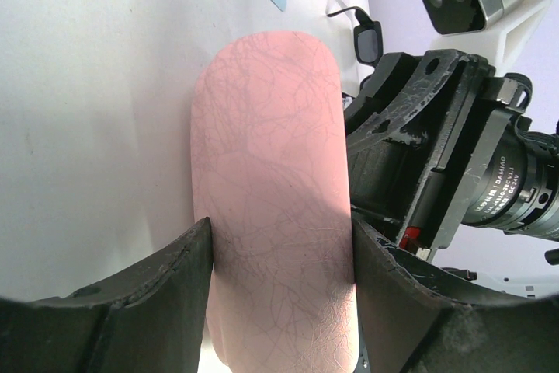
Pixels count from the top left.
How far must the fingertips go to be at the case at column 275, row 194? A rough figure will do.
2 centimeters
